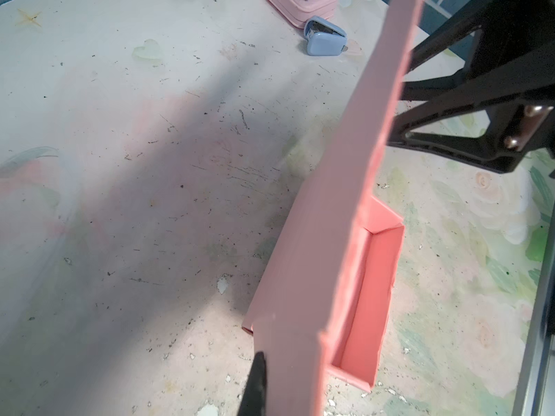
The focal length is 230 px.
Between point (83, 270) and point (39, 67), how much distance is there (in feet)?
0.76

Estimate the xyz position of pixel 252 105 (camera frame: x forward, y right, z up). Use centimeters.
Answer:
(30.9, -3.3, 12.1)

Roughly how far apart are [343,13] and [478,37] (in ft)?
1.12

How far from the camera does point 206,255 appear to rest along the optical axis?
8.89 inches

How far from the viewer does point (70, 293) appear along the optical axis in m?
0.19

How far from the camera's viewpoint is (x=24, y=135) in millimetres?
231

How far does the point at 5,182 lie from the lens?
0.692 ft

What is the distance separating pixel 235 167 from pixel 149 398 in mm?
216

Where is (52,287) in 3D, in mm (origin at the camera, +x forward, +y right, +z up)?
(187, -194, -64)

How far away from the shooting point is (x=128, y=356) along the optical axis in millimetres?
181

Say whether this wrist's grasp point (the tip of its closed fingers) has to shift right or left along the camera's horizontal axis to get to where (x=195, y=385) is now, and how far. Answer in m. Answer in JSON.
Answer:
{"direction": "left", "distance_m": 0.064}

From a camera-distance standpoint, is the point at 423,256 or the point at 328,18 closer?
the point at 423,256

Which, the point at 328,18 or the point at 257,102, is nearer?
the point at 257,102

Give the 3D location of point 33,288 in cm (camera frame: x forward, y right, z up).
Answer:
(18.4, -20.8, -6.3)

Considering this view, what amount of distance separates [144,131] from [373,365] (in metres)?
0.32

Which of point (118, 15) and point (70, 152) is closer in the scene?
point (70, 152)

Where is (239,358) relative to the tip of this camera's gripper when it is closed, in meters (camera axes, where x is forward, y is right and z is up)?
(0.108, -0.029, -0.068)

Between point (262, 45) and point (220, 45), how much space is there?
0.197 ft

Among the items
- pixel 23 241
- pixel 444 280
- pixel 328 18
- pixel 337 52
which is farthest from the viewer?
pixel 328 18

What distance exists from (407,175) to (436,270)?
0.385 feet

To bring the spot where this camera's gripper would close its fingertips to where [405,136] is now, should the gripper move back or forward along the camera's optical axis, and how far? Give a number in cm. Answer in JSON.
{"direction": "forward", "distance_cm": 6.7}

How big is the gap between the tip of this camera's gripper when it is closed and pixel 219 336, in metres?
0.13

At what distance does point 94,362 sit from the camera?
0.17 metres

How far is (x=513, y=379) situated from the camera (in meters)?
0.25

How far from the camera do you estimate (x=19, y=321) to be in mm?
174

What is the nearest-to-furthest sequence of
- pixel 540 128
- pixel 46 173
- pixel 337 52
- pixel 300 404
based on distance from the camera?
pixel 300 404
pixel 540 128
pixel 46 173
pixel 337 52

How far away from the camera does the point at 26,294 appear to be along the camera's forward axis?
18.1cm
